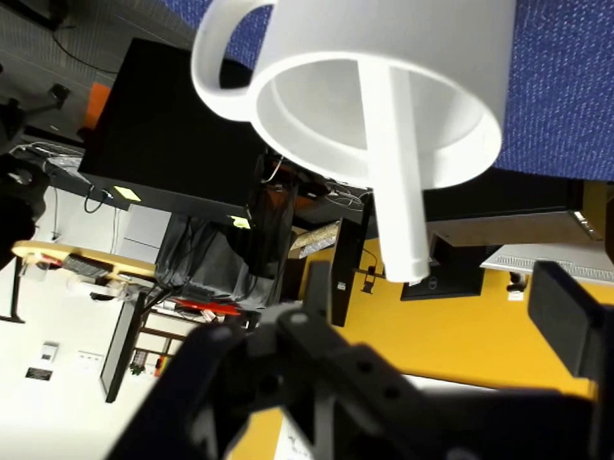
Input: Estimate the camera's range to the surface at (x=157, y=226). In m, please. No need to be exact.
Output: Around 3.3 m.
Input: Tell me the distance from the viewpoint to the surface at (x=123, y=213). In m, please. No need to be exact.
Output: About 3.6 m.
Input: Does the camera see the surface at (x=76, y=147) from a shorter distance than the surface at (x=451, y=309)? (yes/no)
Output: No.
Input: Find the distance between the surface at (x=114, y=414) and the camera. In m, please. No need to be exact.
Output: It's roughly 3.4 m from the lens.
Input: How far from the surface at (x=165, y=352) is the surface at (x=451, y=309)? In m, please. No need to be exact.
Output: They're about 1.4 m apart.
Input: how much further back is the surface at (x=165, y=352) compared to the surface at (x=131, y=430)
In m, please. No need to be exact.
Output: It's 2.3 m farther away.
